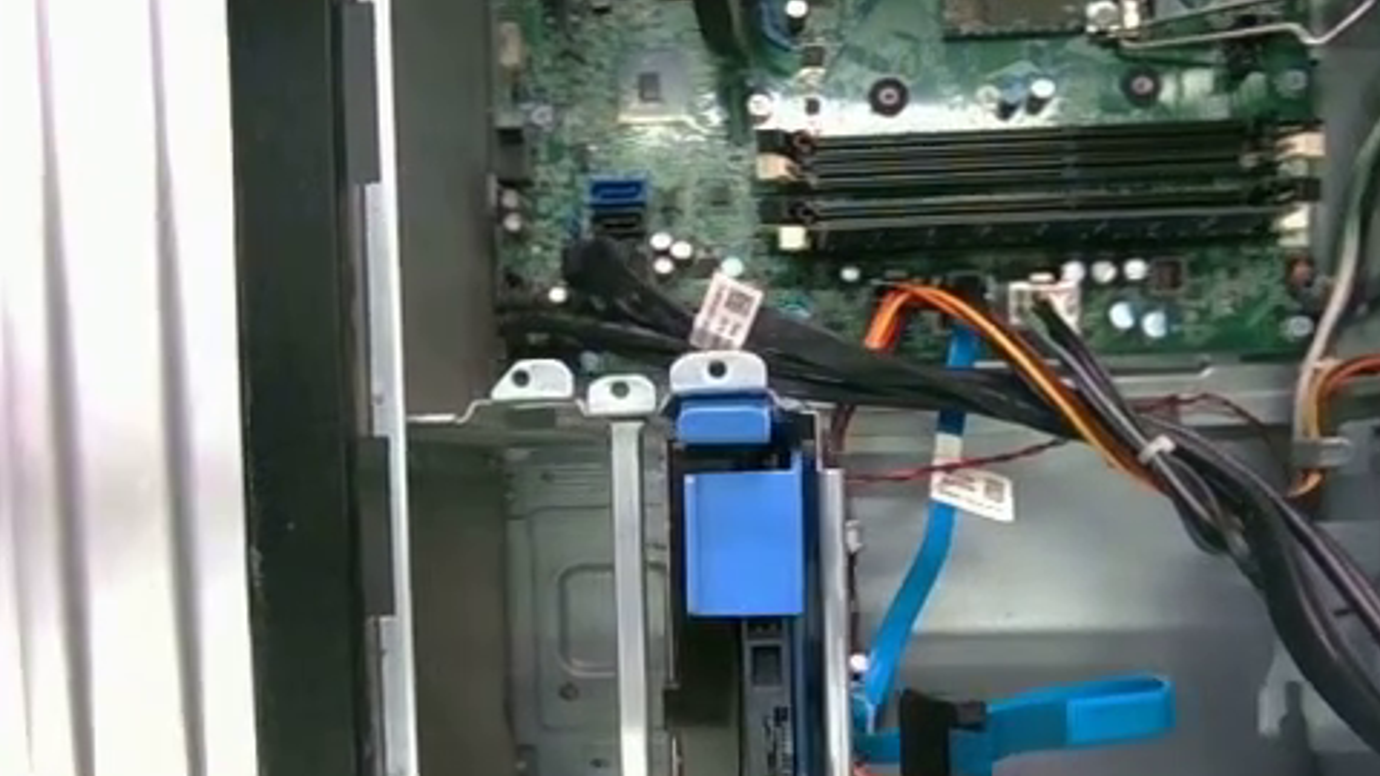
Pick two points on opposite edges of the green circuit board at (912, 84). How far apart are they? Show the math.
Physical size ≈ 24.4 cm
Endpoints: (498, 84), (1312, 84)
Apparent size = 1312 − 498 = 814 px
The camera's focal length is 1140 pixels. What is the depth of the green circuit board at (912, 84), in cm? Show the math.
Depth = focal length × physical size / apparent size = 1140 × 24.4 / 814 = 34.2 cm
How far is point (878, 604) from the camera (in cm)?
36.3
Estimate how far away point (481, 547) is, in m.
0.336
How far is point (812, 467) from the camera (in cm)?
22.0
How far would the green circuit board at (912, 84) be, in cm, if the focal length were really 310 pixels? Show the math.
Depth = focal length × physical size / apparent size = 310 × 24.4 / 814 = 9.3 cm
